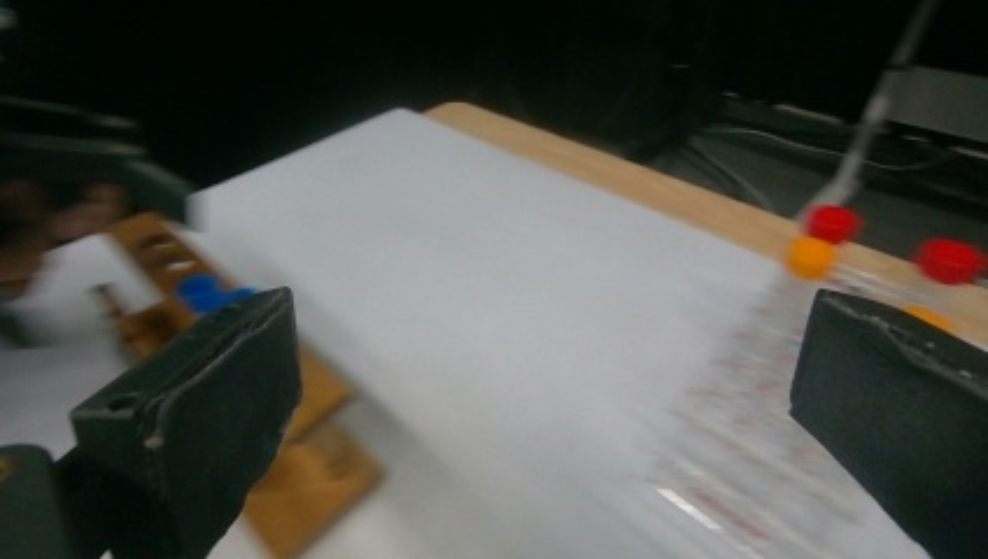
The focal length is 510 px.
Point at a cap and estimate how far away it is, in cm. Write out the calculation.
Location: (949, 259)
Edges: (943, 283), (956, 240)
Apparent size = √((956 − 943)² + (283 − 240)²) = 45 px
Physical size ≈ 2.1 cm
Depth = focal length × physical size ÷ apparent size = 510 × 2.1 ÷ 45 = 23.8 cm
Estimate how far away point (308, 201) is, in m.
0.52
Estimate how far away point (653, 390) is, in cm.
32.7
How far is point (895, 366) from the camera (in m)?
0.07
